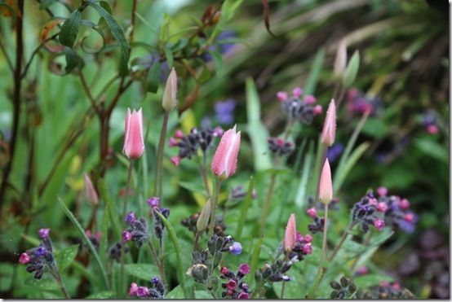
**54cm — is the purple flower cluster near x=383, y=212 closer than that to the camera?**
no

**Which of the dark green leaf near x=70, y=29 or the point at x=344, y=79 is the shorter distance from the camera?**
That's the dark green leaf near x=70, y=29.

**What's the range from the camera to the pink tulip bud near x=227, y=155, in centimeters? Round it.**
I'd estimate 83cm.

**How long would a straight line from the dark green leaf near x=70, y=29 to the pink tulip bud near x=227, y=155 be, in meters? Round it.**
Around 0.20m.

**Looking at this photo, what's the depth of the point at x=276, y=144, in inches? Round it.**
It's 43in away.

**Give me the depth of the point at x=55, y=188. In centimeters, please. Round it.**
I'd say 136cm.

